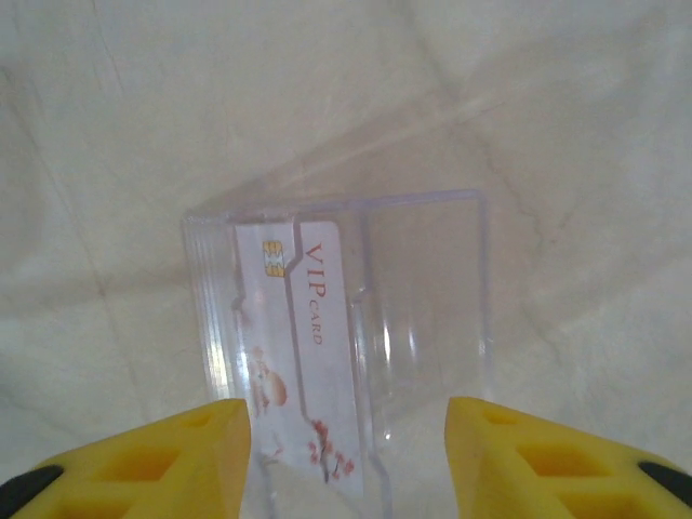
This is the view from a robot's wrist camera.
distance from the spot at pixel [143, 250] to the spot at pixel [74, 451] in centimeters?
9.4

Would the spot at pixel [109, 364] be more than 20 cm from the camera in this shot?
No.

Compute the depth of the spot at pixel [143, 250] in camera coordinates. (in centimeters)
15.2

